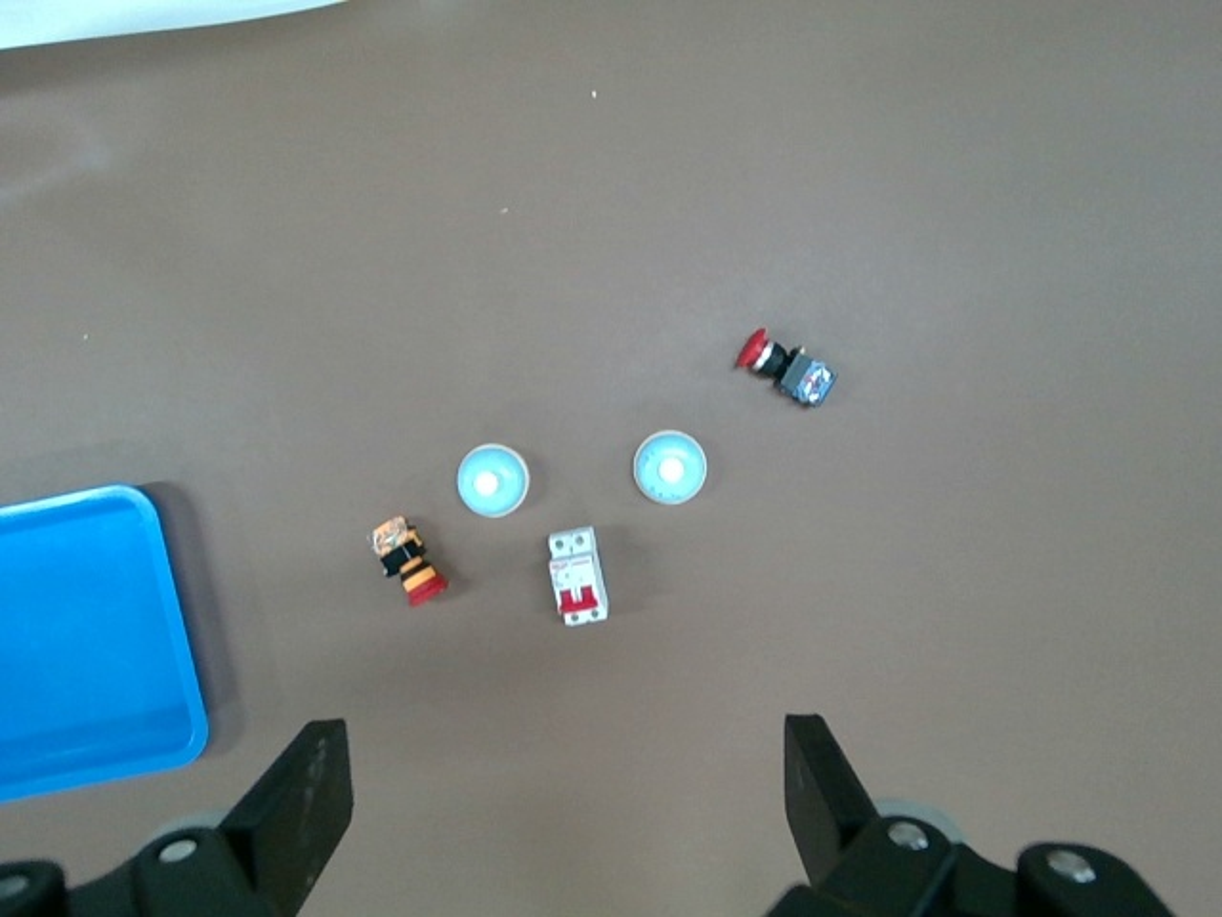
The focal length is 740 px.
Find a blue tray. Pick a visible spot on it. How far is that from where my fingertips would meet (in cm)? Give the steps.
Where the fingertips would meet: pixel (566, 730), depth ≈ 16.4 cm
Blue tray: pixel (100, 686), depth ≈ 69.1 cm
Forward = object depth − fingertip depth = 69.1 − 16.4 = 52.7 cm
Right of the fingertips ≈ -47.6 cm
Down from the fingertips ≈ 15.3 cm
Total distance = √(forward² + right² + down²) = √(52.7² + (-47.6)² + 15.3²) = 72.6 cm
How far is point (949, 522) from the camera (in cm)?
65.2
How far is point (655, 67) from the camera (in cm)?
63.9
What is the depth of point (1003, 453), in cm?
64.6
